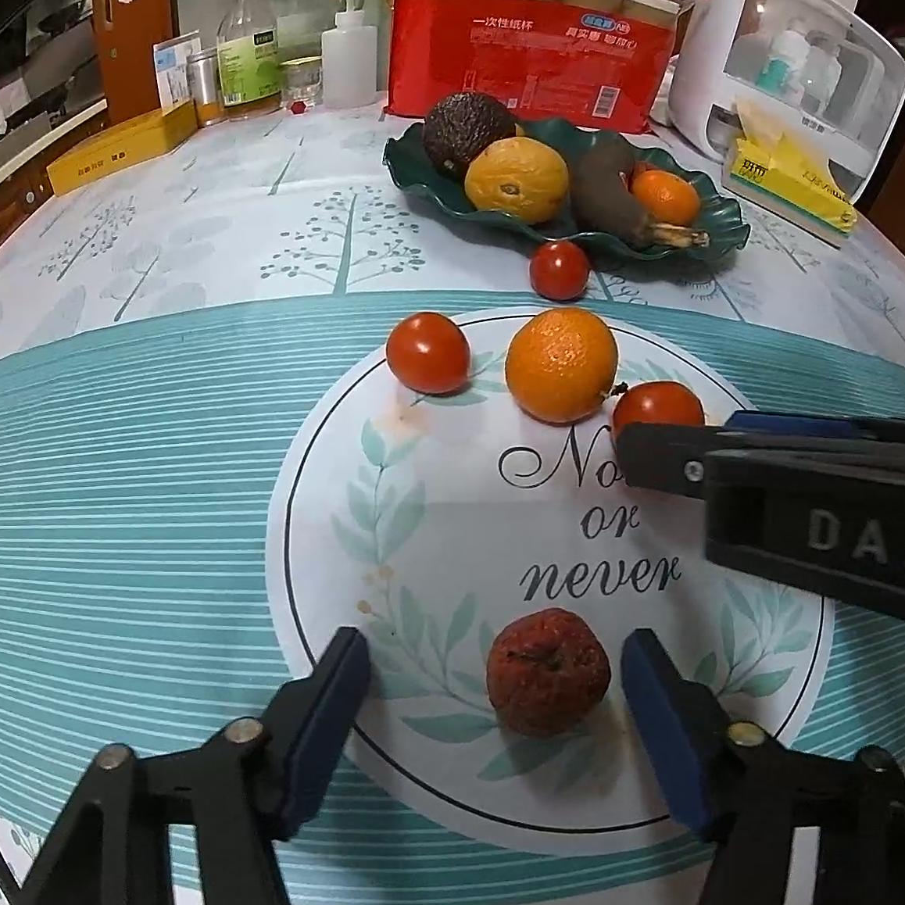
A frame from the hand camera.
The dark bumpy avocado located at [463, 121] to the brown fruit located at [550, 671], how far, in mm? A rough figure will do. 298mm
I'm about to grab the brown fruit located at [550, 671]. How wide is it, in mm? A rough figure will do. 29mm
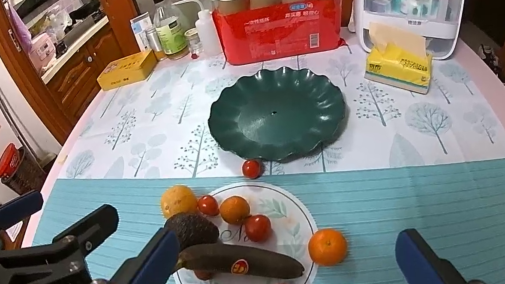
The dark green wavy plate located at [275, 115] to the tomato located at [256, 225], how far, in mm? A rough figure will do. 217mm
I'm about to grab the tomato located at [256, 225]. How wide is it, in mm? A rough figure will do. 35mm
